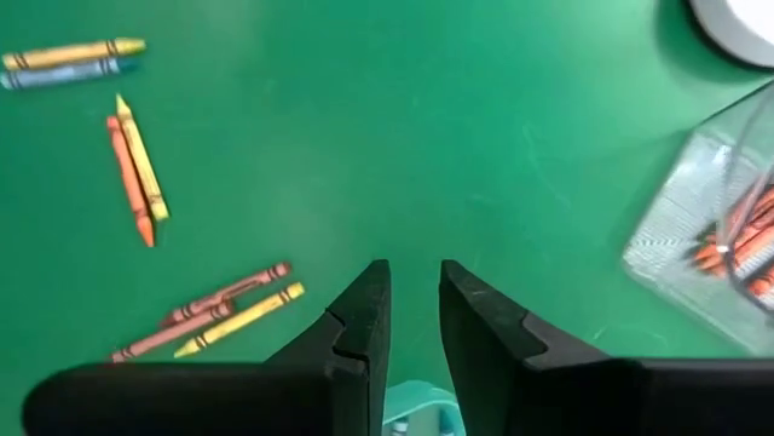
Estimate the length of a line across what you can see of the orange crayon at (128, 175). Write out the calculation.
Physical span: about 9.4 cm
Opposite edges: (109, 116), (151, 246)
Span in the image = sqrt((151 - 109)^2 + (246 - 116)^2) = 137 px
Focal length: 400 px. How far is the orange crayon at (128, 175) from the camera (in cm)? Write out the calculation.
Depth = focal length * physical span / span in the image = 400 * 9.4 / 137 = 27.4 cm
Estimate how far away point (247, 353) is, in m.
0.26
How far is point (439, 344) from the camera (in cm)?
26.3
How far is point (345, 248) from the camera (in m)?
0.27
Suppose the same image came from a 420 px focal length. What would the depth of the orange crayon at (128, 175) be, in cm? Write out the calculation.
Depth = focal length * physical span / span in the image = 420 * 9.4 / 137 = 28.8 cm
